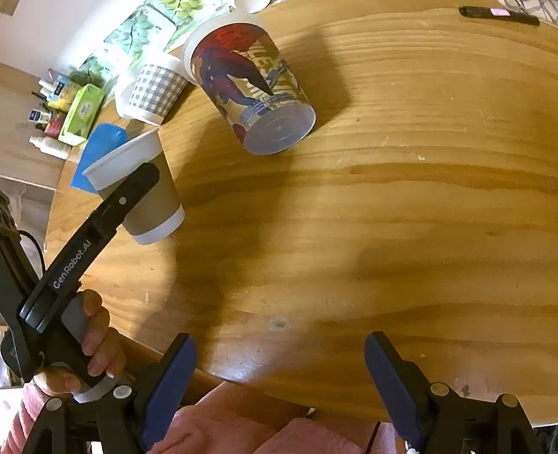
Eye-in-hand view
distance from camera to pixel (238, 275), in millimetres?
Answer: Roughly 201 millimetres
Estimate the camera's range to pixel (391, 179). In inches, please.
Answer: Roughly 6.5 inches
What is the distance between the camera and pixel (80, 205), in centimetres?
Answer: Roughly 39.5 centimetres
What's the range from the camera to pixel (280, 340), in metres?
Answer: Roughly 0.174 metres
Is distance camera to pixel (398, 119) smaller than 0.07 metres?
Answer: No
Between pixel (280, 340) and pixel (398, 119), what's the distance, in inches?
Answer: Roughly 7.2 inches
